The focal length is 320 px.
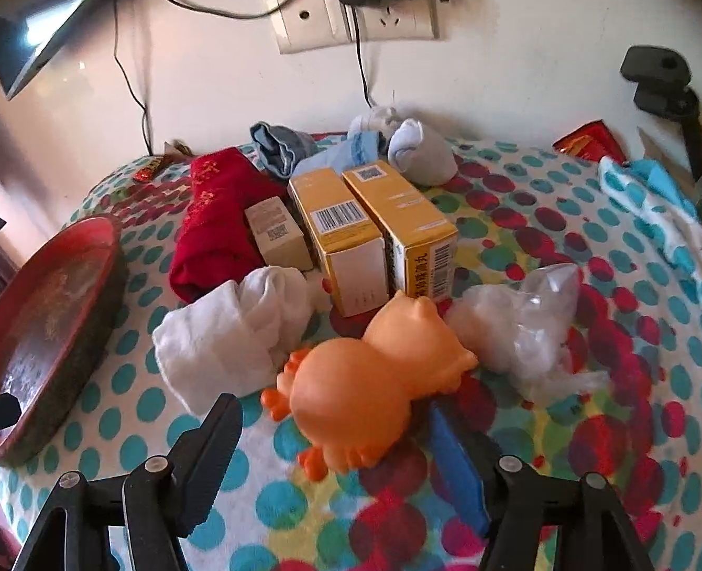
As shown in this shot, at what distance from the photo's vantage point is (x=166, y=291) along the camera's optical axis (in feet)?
0.748

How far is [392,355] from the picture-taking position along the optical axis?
0.116 meters

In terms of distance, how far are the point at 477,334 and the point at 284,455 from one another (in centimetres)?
10.5

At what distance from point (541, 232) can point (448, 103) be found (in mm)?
187

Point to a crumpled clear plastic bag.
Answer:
(526, 326)

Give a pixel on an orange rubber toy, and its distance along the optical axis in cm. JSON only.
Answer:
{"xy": [364, 395], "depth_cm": 10.6}

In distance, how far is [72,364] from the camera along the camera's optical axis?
0.160 m

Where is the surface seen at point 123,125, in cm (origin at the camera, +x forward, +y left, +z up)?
(40.5, 38.4, 29.2)

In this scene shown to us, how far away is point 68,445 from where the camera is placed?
142 millimetres

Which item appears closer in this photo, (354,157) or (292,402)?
(292,402)

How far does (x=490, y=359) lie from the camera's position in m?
0.133

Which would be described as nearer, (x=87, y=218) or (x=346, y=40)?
(x=346, y=40)

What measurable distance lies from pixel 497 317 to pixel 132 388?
8.67 inches

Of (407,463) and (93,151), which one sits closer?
(407,463)

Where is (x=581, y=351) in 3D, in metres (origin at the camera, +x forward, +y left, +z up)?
(0.142, -0.128, -0.032)

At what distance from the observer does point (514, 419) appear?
12.8 centimetres

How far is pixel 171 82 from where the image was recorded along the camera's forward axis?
33.8cm

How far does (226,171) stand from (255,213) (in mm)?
81

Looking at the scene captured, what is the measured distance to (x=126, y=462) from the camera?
0.135 metres

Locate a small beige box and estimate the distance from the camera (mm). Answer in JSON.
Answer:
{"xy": [277, 232], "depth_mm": 201}
